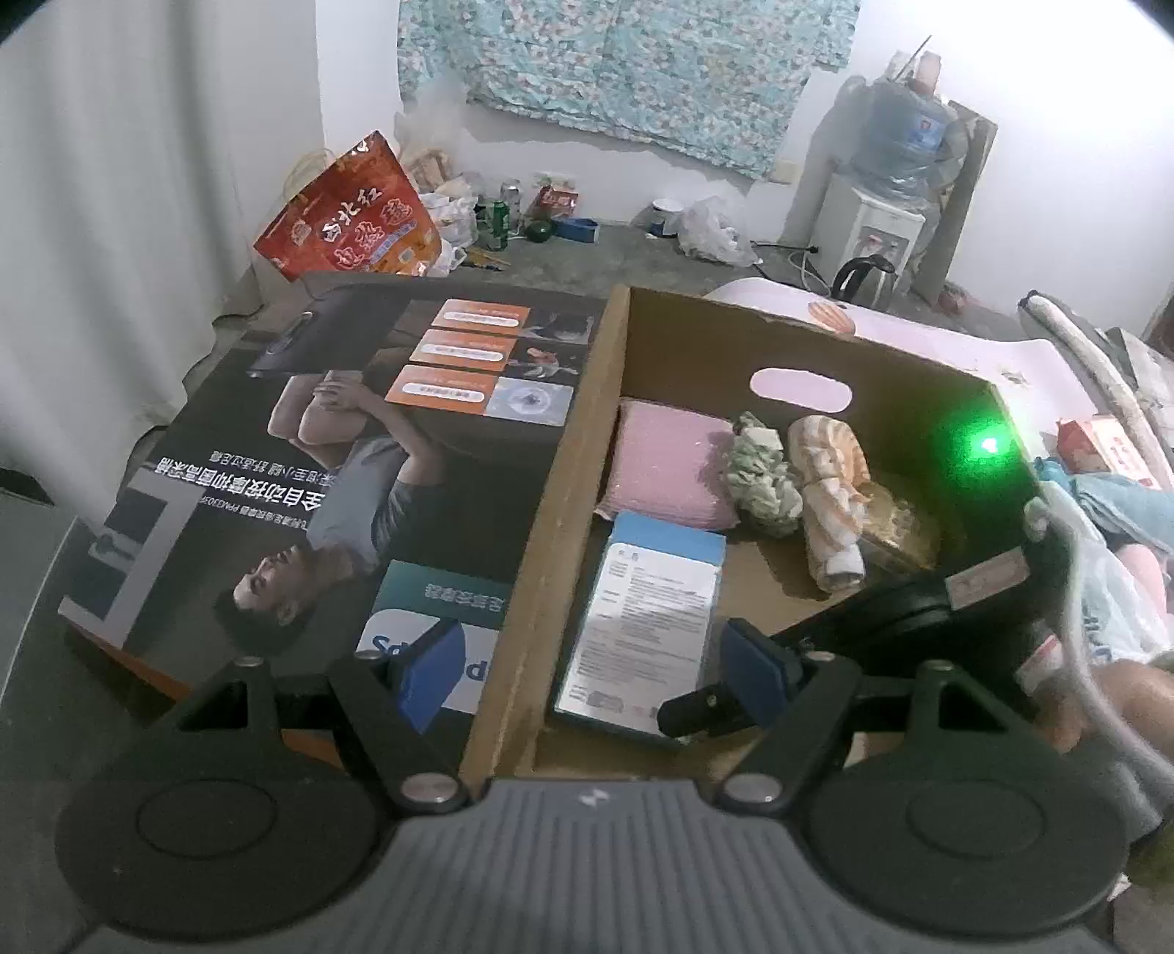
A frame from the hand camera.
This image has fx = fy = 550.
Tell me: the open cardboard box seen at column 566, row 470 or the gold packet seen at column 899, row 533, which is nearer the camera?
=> open cardboard box
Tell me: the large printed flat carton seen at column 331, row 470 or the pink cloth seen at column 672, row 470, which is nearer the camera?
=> pink cloth
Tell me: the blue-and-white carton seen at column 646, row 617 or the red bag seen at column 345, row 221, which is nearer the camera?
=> blue-and-white carton
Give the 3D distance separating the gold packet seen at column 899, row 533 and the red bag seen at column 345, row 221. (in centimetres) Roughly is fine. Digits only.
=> 129
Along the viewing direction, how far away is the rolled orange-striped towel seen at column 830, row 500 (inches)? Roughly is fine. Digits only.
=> 13
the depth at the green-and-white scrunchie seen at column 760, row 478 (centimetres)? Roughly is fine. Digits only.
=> 33
